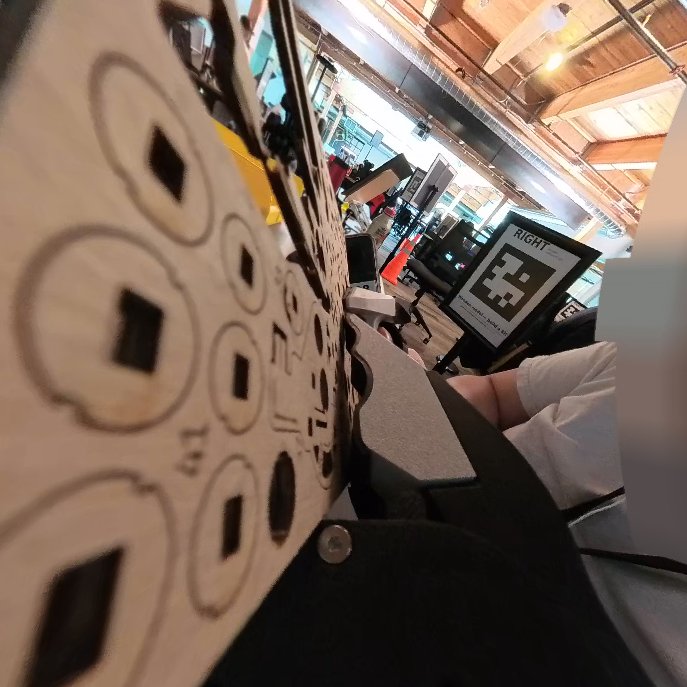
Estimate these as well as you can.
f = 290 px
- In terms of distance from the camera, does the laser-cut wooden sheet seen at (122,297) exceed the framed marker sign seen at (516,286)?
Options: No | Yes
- No
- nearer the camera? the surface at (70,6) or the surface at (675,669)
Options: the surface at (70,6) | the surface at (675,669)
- the surface at (70,6)
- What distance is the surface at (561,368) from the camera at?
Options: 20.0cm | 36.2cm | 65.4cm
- 36.2cm
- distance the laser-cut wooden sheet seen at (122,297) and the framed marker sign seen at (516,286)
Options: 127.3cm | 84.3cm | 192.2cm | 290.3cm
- 84.3cm
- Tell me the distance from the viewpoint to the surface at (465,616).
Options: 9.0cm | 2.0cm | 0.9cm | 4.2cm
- 4.2cm
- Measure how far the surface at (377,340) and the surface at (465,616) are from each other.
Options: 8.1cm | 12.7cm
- 8.1cm
